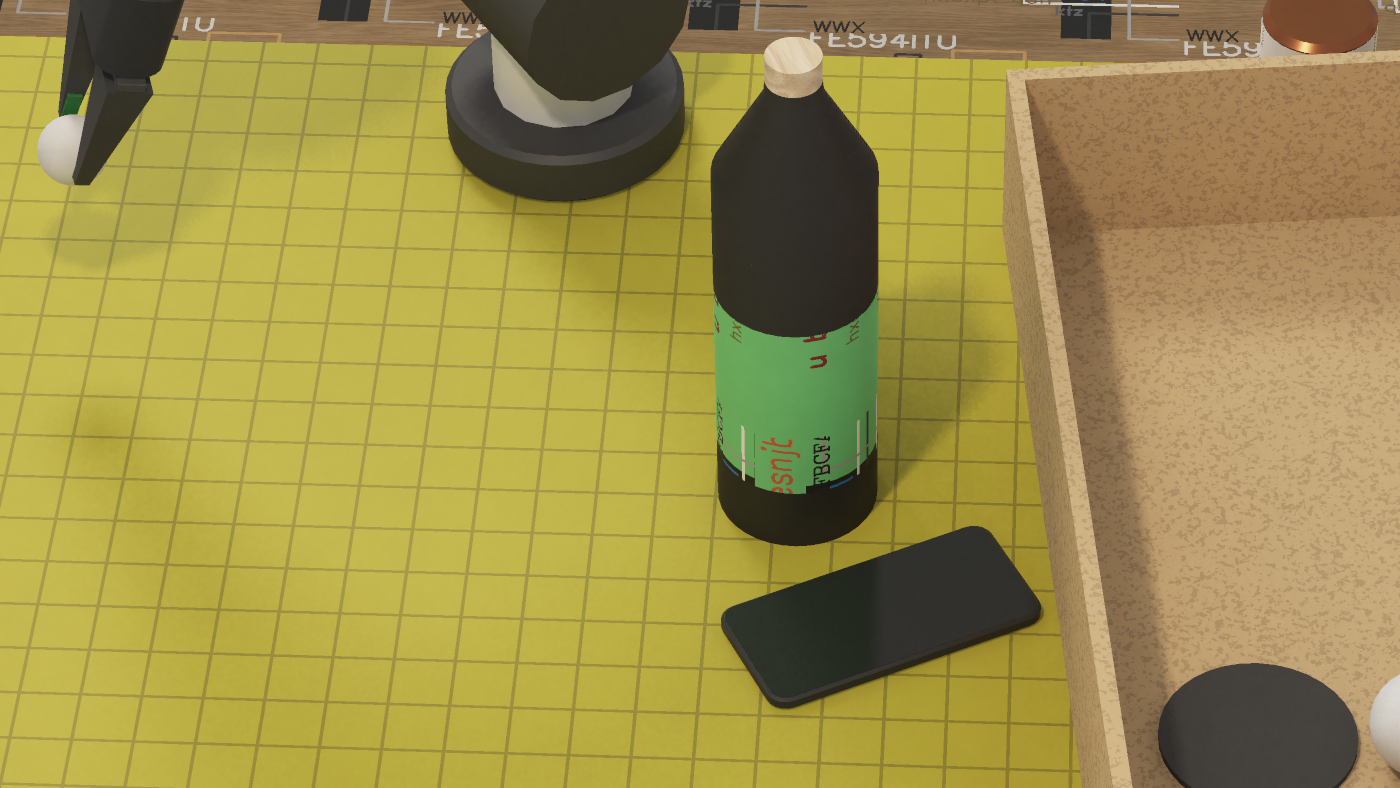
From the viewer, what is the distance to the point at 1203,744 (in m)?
2.823

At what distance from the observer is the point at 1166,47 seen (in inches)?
180.32

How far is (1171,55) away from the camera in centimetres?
457.2

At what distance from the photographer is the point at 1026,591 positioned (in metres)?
2.906

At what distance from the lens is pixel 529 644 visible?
2.896 m

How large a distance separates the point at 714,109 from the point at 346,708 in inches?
20.65

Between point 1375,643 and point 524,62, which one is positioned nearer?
point 1375,643

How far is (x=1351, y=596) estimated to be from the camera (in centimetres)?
290.6

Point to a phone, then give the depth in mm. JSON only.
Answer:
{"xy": [880, 616], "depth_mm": 2894}

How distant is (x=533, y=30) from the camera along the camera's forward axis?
10.033 feet

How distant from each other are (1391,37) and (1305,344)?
1576 mm

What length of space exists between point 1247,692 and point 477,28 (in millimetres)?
1890

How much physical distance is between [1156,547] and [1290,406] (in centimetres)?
13.7

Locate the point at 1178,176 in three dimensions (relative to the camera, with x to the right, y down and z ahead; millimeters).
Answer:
(275, -125, 3100)

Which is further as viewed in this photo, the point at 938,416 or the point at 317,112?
the point at 317,112

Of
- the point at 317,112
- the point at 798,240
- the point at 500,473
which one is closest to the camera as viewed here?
the point at 798,240

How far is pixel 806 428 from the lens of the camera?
288.5cm

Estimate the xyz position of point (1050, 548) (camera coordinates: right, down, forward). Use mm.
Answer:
(190, 84, 2927)
